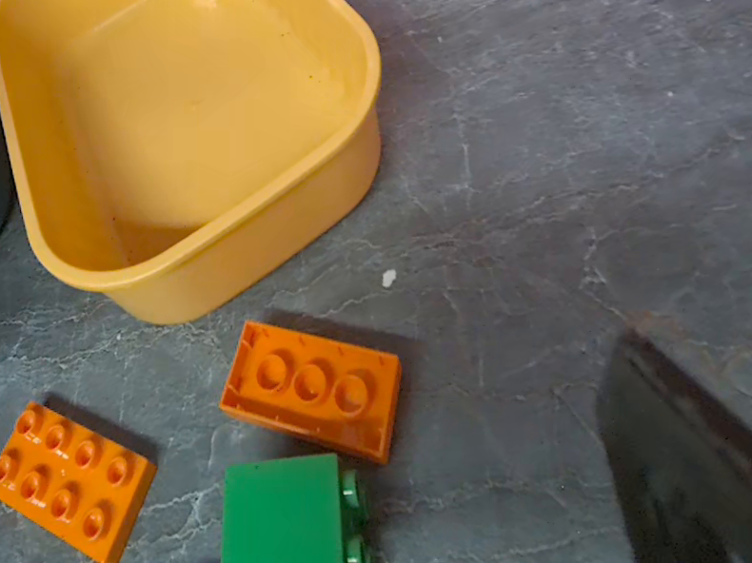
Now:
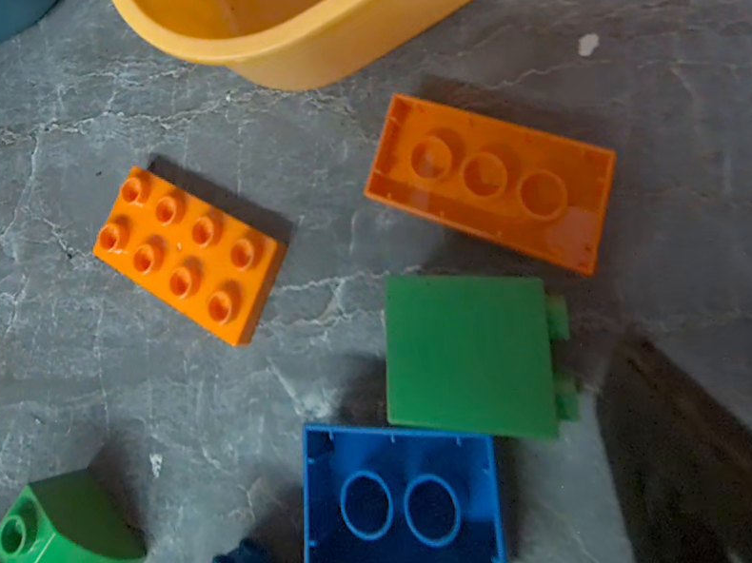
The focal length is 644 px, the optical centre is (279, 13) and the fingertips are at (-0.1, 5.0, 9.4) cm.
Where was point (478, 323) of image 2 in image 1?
[290, 497]
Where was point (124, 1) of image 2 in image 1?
[39, 244]
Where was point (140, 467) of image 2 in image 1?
out of view
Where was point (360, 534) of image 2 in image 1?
out of view
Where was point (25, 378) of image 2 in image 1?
out of view
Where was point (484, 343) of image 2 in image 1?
[293, 513]
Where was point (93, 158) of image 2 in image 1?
out of view
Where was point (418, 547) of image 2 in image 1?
out of view
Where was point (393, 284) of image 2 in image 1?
[231, 477]
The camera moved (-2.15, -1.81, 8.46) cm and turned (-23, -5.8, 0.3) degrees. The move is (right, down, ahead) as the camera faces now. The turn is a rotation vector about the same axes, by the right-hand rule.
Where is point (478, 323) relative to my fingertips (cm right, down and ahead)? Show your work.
Match in image 1: (290, 497)
Lens distortion: small, but non-square pixels can throw off triangulation
Depth by eye ≈ 15.6 cm
Right of the camera ≈ 4.8 cm
Down from the camera ≈ 7.1 cm
From the fingertips = (right, down, depth) - fingertips = (4.8, 7.1, 15.6) - (-0.1, 5.0, 9.4) = (4.9, 2.1, 6.2) cm
Would the fingertips close on that exact spot? no
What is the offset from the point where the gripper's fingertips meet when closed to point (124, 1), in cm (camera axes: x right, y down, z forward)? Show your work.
Match in image 1: (39, 244)
Lens distortion: small, but non-square pixels can throw off triangulation
Depth by eye ≈ 19.0 cm
Right of the camera = (x - centre x) × depth / focal length = (124 - 279) × 19.0 / 644 = -4.6 cm
Down from the camera = (y - centre y) × depth / focal length = (1 - 13) × 19.0 / 644 = -0.4 cm
From the fingertips = (right, down, depth) - fingertips = (-4.6, -0.4, 19.0) - (-0.1, 5.0, 9.4) = (-4.5, -5.4, 9.6) cm
Would the fingertips close on that exact spot? no
